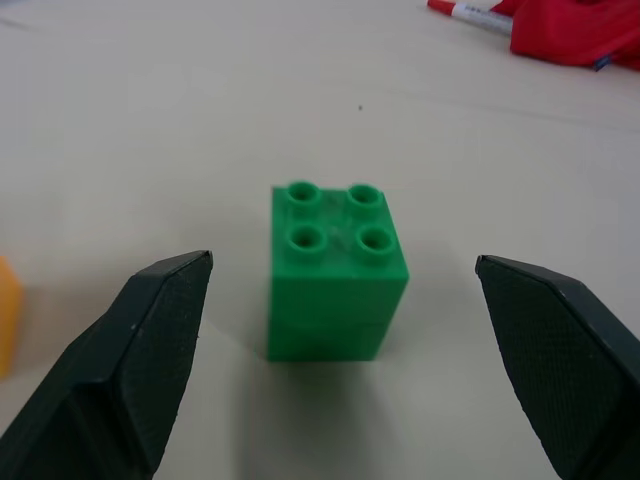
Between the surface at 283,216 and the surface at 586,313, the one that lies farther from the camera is the surface at 283,216.
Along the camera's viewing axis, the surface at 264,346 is 0.118 m out.
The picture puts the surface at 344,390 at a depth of 0.111 m.
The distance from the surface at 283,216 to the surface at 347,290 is 0.026 m.
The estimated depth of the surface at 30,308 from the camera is 0.121 m.
